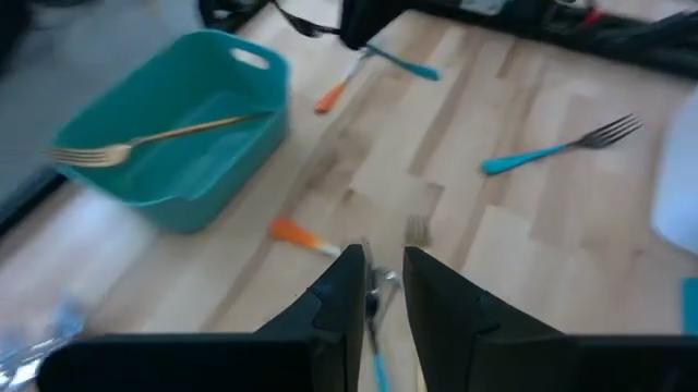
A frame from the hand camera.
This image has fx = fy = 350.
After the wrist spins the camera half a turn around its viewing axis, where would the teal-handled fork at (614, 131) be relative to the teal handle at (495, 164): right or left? left
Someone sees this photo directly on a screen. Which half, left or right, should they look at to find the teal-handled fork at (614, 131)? right
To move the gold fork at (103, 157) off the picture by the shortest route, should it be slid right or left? left
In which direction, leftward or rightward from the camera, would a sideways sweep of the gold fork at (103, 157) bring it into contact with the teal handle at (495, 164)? rightward
